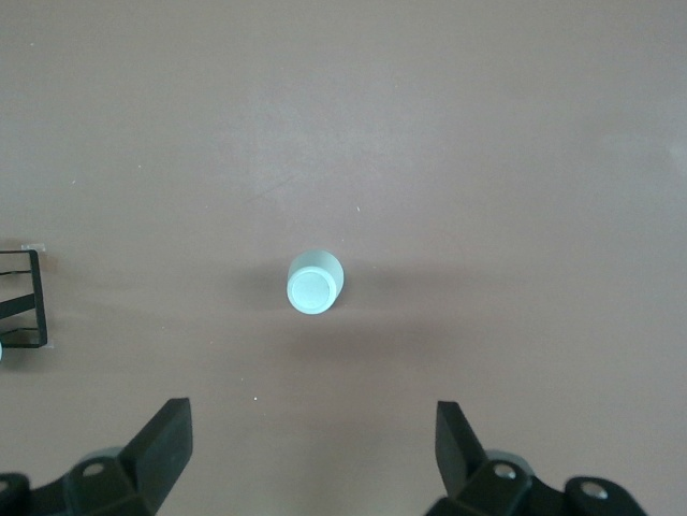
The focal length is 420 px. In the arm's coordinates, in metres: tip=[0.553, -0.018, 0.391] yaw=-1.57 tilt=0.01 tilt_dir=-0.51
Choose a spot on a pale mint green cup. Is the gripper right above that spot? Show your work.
Pale mint green cup: pixel (313, 282)
Spot straight below the gripper: (333, 282)
Gap right in the image ~ -0.022 m
Gap up in the image ~ 0.001 m
Image right, in the arm's axes = (cos(yaw), sin(yaw)) = (cos(-1.57), sin(-1.57)) = (0.001, -1.000)
Image up, in the arm's axes = (-sin(yaw), cos(yaw)) = (1.000, 0.001)
Move = gap right * image right + gap up * image up = -0.022 * (0.001, -1.000) + 0.001 * (1.000, 0.001) = (0.001, 0.022) m
New position = tip + move = (0.553, -0.018) + (0.001, 0.022) = (0.554, 0.004) m
Length of the move = sqrt(0.001**2 + 0.022**2) = 0.022 m
Lined up (within 0.02 m)? 0.022 >= 0.02, so no
